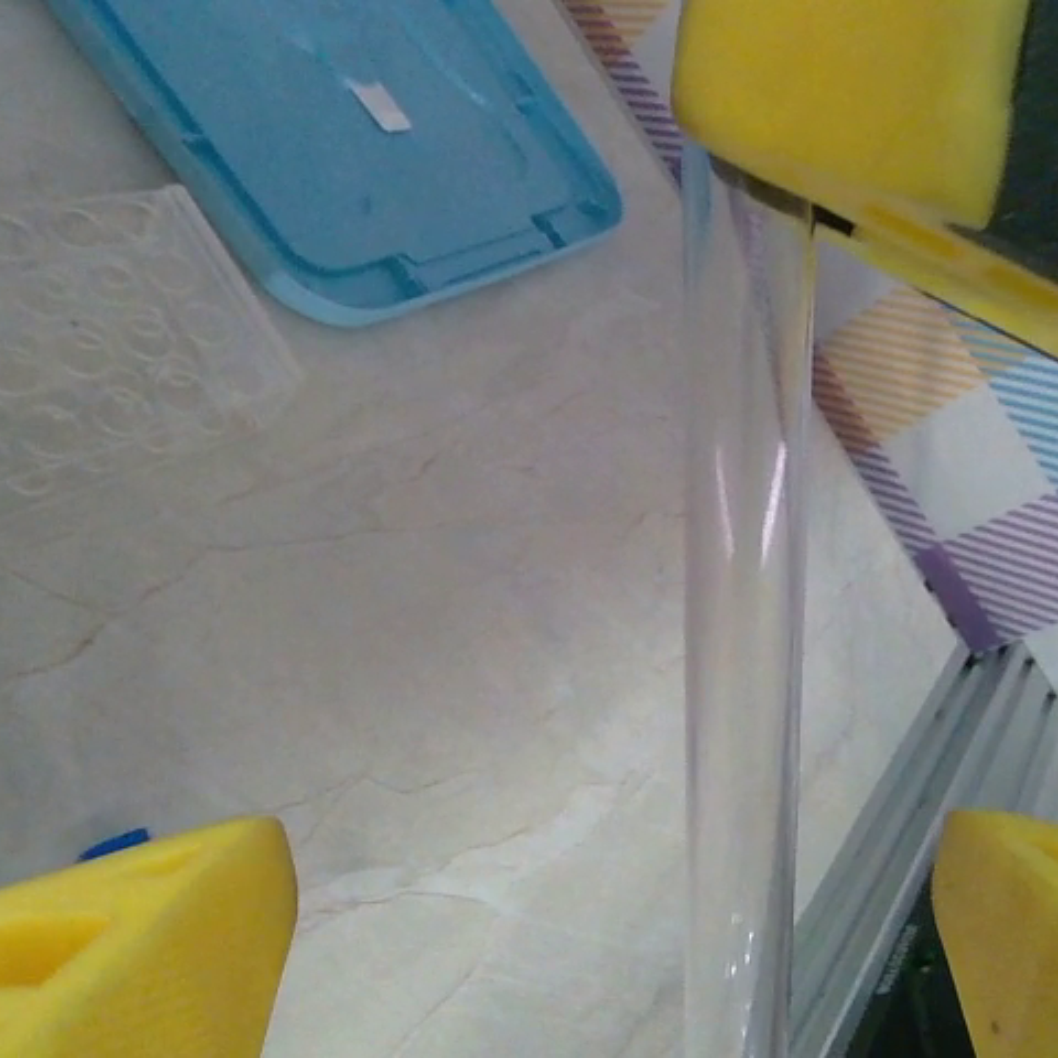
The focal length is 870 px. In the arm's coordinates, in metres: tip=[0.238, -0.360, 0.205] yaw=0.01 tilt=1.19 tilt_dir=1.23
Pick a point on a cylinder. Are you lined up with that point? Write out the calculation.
Cylinder: at (748, 620)
Where the gripper would land if it went straight down: (121, 1009)
Offset right in the picture ≈ 0.009 m
Offset up in the picture ≈ 0.026 m
Picture right, in the arm's axes = (cos(yaw), sin(yaw)) = (cos(0.01), sin(0.01)) = (1.000, 0.010)
Picture up, in the arm's axes = (-sin(yaw), cos(yaw)) = (-0.010, 1.000)
Move = offset right × picture right + offset up × picture up = 0.009 × (1.000, 0.010) + 0.026 × (-0.010, 1.000) = (0.009, 0.026) m
Target = tip + move = (0.238, -0.360) + (0.009, 0.026) = (0.247, -0.334) m
Length of the move = √(0.009² + 0.026²) = 0.028 m
Lined up (within 0.02 m)? 0.028 ≥ 0.02, so no
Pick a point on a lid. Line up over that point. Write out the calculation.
Lid: at (333, 155)
Where the gripper would land if it went straight down: (121, 1009)
Offset right in the picture ≈ -0.013 m, after correcting for the viewing angle (in raw pixels, the point is right of the landing spot)
Offset up in the picture ≈ 0.317 m
Picture right, in the arm's axes = (cos(yaw), sin(yaw)) = (cos(0.01), sin(0.01)) = (1.000, 0.010)
Picture up, in the arm's axes = (-sin(yaw), cos(yaw)) = (-0.010, 1.000)
Move = offset right × picture right + offset up × picture up = -0.013 × (1.000, 0.010) + 0.317 × (-0.010, 1.000) = (-0.016, 0.317) m
Target = tip + move = (0.238, -0.360) + (-0.016, 0.317) = (0.222, -0.043) m
Length of the move = √((-0.016)² + 0.317²) = 0.317 m
Lined up before moving (within 0.02 m)? 0.317 ≥ 0.02, so no
